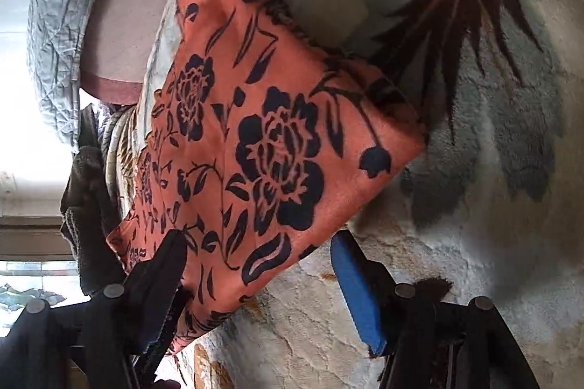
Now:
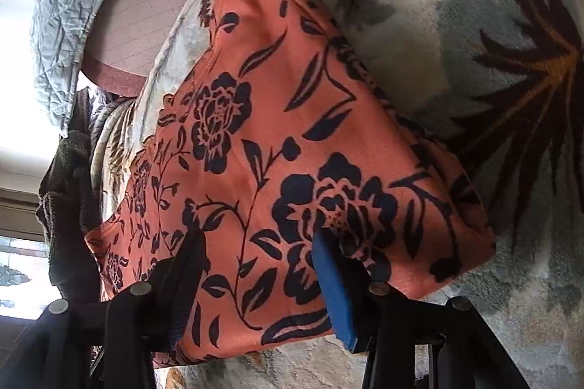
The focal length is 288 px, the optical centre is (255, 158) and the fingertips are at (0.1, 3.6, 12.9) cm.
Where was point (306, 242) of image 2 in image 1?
[263, 177]
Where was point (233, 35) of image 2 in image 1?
[196, 22]
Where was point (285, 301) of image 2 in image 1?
[253, 236]
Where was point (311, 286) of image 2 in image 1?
[265, 216]
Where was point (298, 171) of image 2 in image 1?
[247, 113]
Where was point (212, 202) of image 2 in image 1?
[197, 166]
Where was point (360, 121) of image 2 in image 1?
[282, 54]
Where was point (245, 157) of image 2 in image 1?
[216, 119]
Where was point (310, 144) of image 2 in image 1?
[252, 87]
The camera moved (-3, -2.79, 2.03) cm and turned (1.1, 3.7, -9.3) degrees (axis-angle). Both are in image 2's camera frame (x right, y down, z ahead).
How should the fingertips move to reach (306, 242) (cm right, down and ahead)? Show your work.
Same point in image 1: (263, 177)
Lens distortion: small
Without the rotation = (263, 177) rotated by (-1.1, -3.7, 9.3) degrees = (241, 182)
Shift in x = 241 - 306 = -65 px
Pixels from centre = 241 - 255 = -14 px
Depth = (focal length × move right - pixels from centre × move ahead) / shift = (288 × (-3) - (-14) × 2.03) / (-65) = (-864 - (-28.42)) / (-65) = -835.58 / (-65) = 12.9 cm
Right of the camera ≈ 2.4 cm
Down from the camera ≈ 3.9 cm
Offset = (right, down, depth) - fingertips = (2.4, 3.9, 12.9) - (0.1, 3.6, 12.9) = (2.3, 0.3, 0.0) cm
Between the fingers? maybe
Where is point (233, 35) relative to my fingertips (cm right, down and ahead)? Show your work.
Same point in image 1: (196, 22)
Lens distortion: too large to triangulate
Estimated depth ≈ 20.6 cm
Right of the camera ≈ -1.6 cm
Down from the camera ≈ -9.4 cm
Offset = (right, down, depth) - fingertips = (-1.6, -9.4, 20.6) - (0.1, 3.6, 12.9) = (-1.7, -13.0, 7.7) cm
Between the fingers? no
